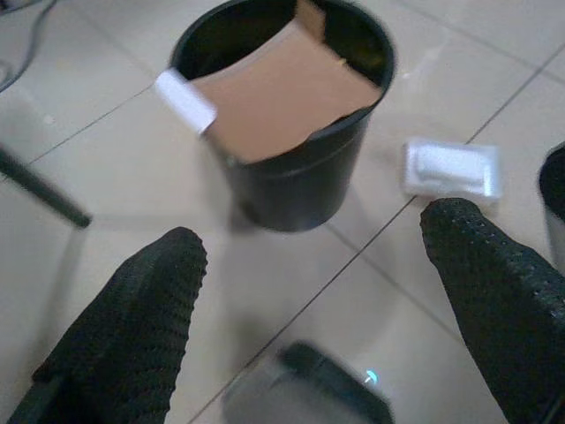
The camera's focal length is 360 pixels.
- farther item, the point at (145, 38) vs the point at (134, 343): the point at (145, 38)
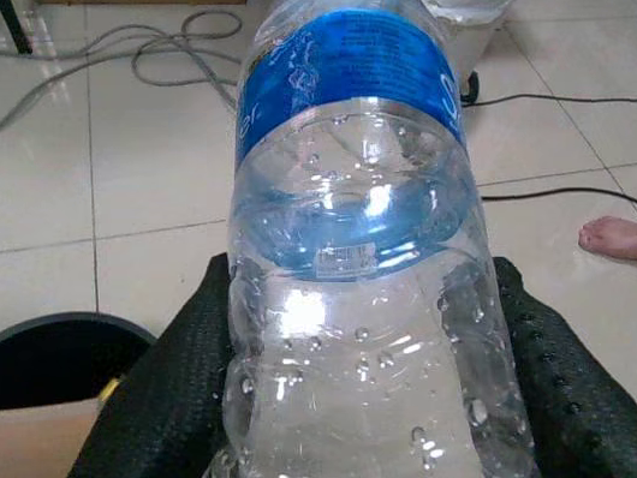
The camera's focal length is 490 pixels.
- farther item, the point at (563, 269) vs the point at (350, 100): the point at (563, 269)
